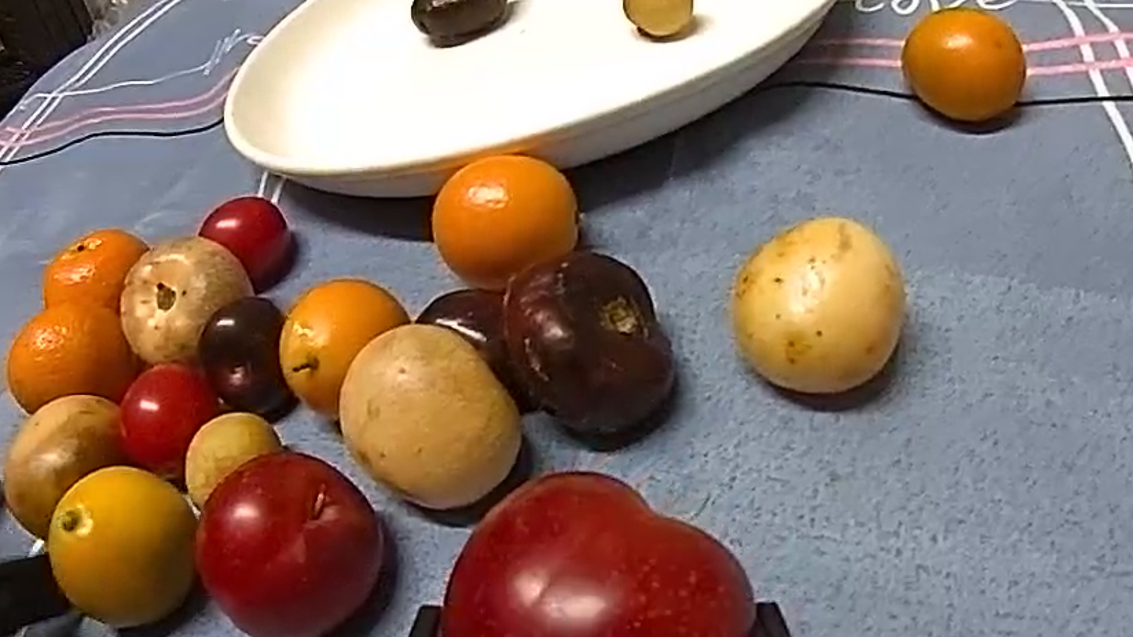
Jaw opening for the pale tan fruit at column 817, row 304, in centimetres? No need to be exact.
4 cm.
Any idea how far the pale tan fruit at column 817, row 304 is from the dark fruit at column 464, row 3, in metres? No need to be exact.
0.25 m.
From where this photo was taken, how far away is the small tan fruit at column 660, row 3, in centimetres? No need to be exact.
29 cm.
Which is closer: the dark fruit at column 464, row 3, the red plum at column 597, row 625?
The red plum.
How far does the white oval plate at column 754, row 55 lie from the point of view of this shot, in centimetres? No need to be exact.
23 cm.
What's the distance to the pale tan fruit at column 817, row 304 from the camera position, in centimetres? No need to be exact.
16 cm.
